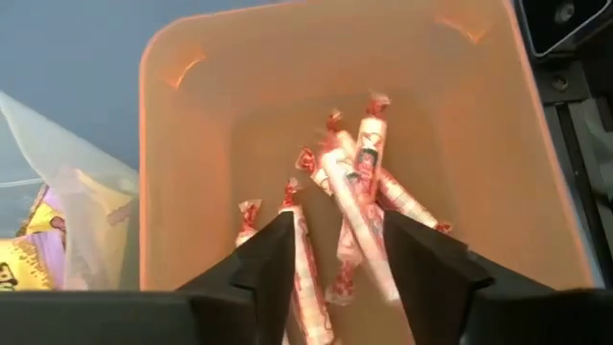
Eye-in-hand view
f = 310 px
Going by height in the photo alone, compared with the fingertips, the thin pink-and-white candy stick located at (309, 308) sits lower.
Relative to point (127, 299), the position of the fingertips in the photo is higher.
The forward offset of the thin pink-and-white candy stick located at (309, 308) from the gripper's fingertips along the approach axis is 1.2 centimeters.
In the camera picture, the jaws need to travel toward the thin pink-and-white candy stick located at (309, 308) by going down.
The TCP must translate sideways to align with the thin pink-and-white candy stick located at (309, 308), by 1.0 centimeters left.
